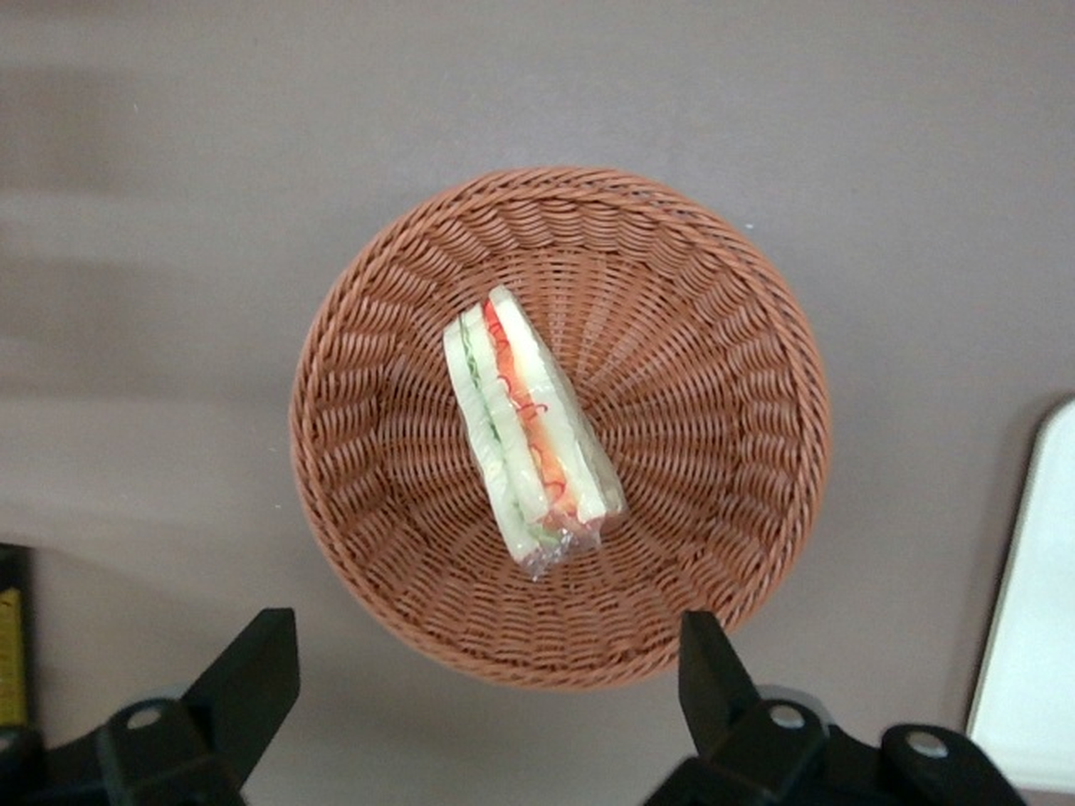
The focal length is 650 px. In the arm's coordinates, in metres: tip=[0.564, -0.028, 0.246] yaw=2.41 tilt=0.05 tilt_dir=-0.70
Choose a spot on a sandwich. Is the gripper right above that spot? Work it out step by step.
Sandwich: at (524, 442)
Going straight down, the gripper lands at: (528, 480)
Error right in the picture ≈ -0.002 m
Error up in the picture ≈ 0.014 m
Picture right, in the arm's axes = (cos(yaw), sin(yaw)) = (cos(2.41), sin(2.41)) = (-0.744, 0.668)
Picture up, in the arm's axes = (-sin(yaw), cos(yaw)) = (-0.668, -0.744)
Move = error right × picture right + error up × picture up = -0.002 × (-0.744, 0.668) + 0.014 × (-0.668, -0.744) = (-0.008, -0.012) m
Target = tip + move = (0.564, -0.028) + (-0.008, -0.012) = (0.556, -0.040) m
Distance to move = √((-0.008)² + (-0.012)²) = 0.014 m
Lined up (within 0.02 m)? 0.014 < 0.02, so yes
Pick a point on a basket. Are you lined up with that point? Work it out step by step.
Basket: at (721, 334)
Going straight down, the gripper lands at: (528, 480)
Error right in the picture ≈ 0.106 m
Error up in the picture ≈ 0.059 m
Picture right, in the arm's axes = (cos(yaw), sin(yaw)) = (cos(2.41), sin(2.41)) = (-0.744, 0.668)
Picture up, in the arm's axes = (-sin(yaw), cos(yaw)) = (-0.668, -0.744)
Move = error right × picture right + error up × picture up = 0.106 × (-0.744, 0.668) + 0.059 × (-0.668, -0.744) = (-0.118, 0.027) m
Target = tip + move = (0.564, -0.028) + (-0.118, 0.027) = (0.446, -0.001) m
Distance to move = √((-0.118)² + 0.027²) = 0.121 m
Lined up (within 0.02 m)? 0.121 ≥ 0.02, so no
